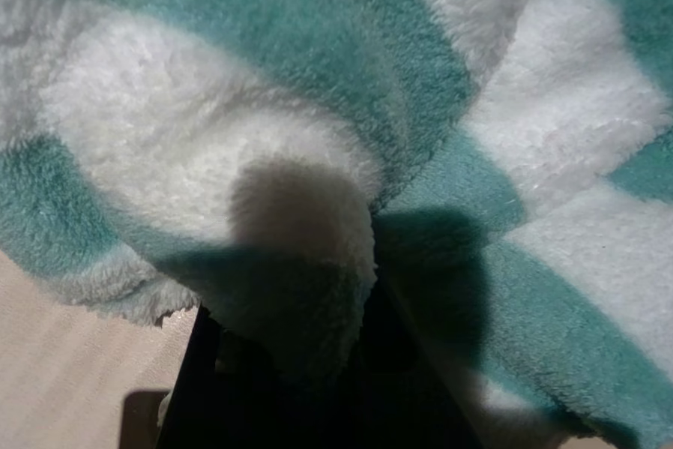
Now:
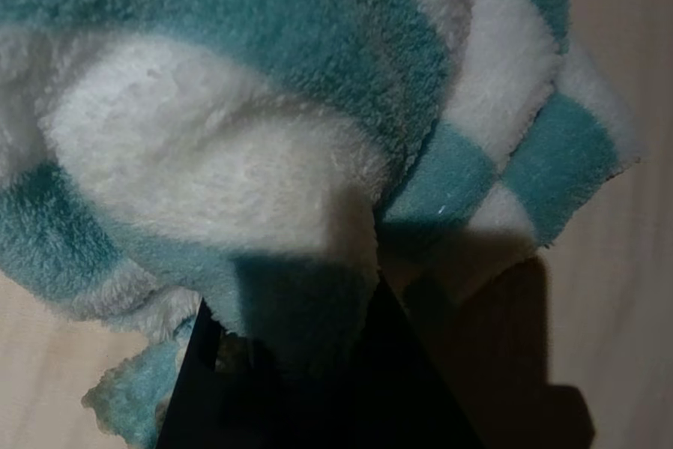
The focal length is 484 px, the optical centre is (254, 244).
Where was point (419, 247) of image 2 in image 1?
moved
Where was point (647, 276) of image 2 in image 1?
out of view
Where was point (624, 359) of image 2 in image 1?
out of view
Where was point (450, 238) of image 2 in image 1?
moved
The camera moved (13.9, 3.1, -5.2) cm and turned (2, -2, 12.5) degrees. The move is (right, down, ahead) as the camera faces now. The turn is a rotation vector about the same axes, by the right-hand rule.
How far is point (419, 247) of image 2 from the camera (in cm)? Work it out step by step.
In image 1: it moved, so can't triangulate
Depth: about 11.5 cm
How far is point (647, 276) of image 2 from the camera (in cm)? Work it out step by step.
In image 1: out of view, so can't triangulate
Depth: about 11.8 cm
